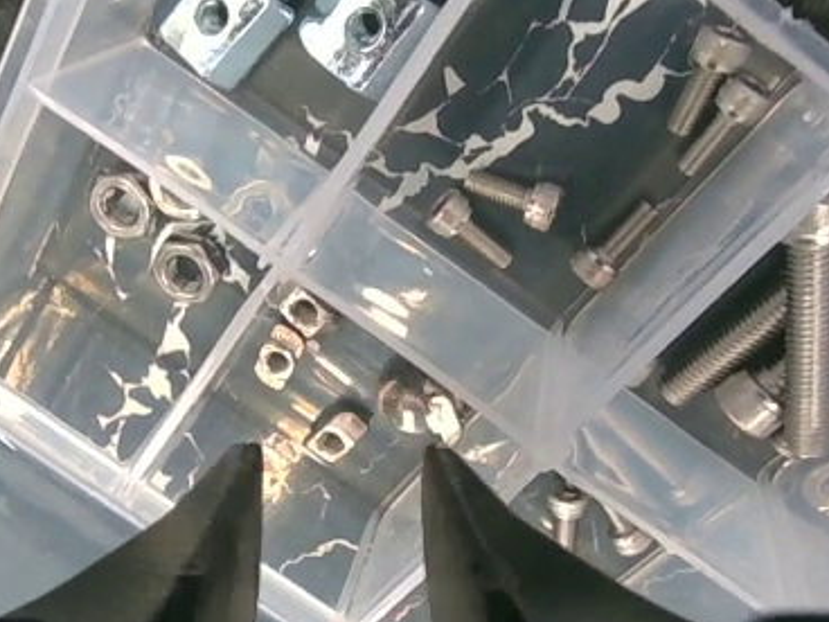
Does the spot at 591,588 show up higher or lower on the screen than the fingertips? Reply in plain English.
In the picture, the spot at 591,588 appears lower than the fingertips.
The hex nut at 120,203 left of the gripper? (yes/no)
yes
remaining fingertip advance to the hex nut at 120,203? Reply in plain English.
The hex nut at 120,203: 58 mm.
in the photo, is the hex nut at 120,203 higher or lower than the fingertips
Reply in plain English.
The hex nut at 120,203 is higher in the photo.
